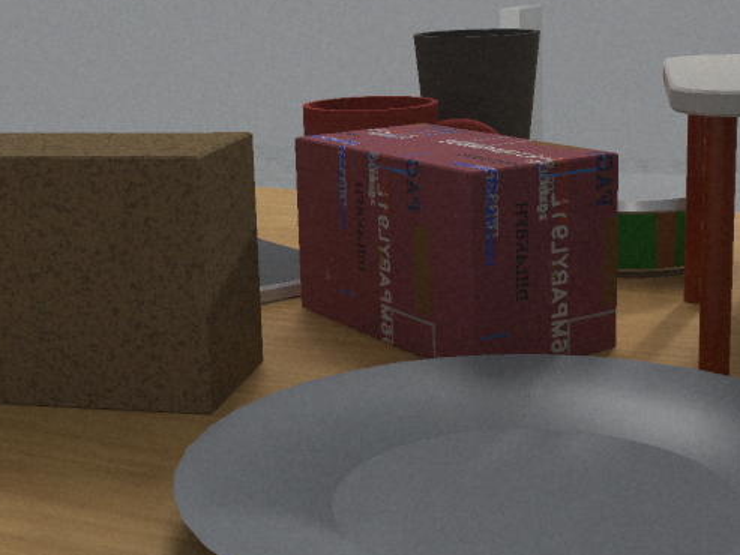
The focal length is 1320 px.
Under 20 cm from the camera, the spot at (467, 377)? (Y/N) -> N
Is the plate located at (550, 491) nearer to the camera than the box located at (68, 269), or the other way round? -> plate
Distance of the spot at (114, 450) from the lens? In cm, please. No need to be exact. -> 40
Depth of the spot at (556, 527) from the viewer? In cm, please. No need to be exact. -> 33
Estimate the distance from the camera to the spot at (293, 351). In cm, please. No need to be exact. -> 50
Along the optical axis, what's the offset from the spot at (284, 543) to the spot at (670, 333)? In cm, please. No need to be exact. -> 20
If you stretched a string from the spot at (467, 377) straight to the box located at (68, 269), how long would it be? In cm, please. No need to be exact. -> 13
